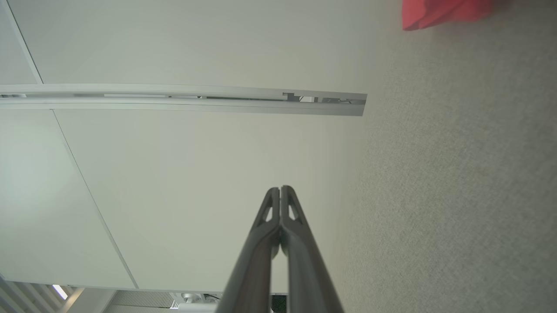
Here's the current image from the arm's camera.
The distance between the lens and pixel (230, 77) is 64 cm.
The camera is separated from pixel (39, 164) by 72 cm.
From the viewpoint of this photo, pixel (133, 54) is 61 cm away.
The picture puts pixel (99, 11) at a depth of 56 cm.
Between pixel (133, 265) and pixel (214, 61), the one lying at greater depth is pixel (133, 265).
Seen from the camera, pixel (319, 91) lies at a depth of 65 cm.
